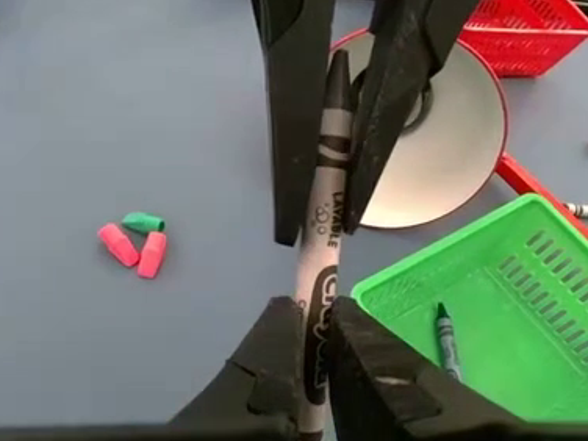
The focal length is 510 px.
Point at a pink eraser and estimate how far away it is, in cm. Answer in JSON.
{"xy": [114, 238], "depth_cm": 27.1}
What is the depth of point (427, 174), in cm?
32.5
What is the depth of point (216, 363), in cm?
25.4
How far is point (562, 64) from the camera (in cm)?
50.8
